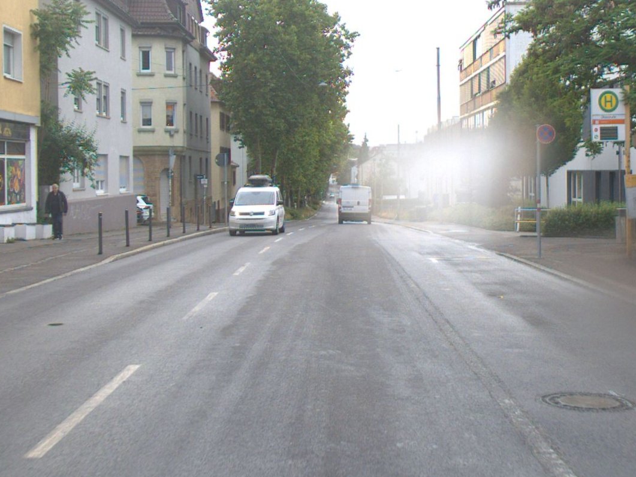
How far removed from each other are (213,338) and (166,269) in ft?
31.3

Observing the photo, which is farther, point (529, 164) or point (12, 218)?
point (529, 164)

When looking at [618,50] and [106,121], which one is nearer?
[618,50]

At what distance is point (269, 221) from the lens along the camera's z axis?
35.9 metres

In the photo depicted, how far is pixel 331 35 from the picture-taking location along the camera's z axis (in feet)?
207

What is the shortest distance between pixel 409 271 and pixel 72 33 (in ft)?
63.2

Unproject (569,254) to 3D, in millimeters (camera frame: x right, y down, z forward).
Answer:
(6035, 363, 22978)

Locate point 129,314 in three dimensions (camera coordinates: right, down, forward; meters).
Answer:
(-2.36, 0.91, 12.44)

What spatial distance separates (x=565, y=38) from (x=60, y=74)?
20181 mm

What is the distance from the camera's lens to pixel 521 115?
41.1m

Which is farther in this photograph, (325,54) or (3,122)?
(325,54)

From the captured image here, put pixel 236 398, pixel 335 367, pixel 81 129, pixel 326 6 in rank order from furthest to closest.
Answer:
1. pixel 326 6
2. pixel 81 129
3. pixel 335 367
4. pixel 236 398

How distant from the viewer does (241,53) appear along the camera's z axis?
6005cm

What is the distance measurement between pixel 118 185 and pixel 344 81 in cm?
2196

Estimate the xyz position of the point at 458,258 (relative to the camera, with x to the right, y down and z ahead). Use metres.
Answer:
(3.32, 0.45, 22.65)

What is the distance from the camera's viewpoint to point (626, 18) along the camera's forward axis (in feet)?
66.0

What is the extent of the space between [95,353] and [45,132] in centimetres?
2532

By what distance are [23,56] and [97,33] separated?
10489 millimetres

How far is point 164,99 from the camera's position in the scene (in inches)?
2343

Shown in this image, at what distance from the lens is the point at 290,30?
191ft

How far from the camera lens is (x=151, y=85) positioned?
59.2 metres

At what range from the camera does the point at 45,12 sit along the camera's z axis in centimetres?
3500

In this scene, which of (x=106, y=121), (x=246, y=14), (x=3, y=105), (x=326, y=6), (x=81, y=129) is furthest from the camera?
(x=326, y=6)
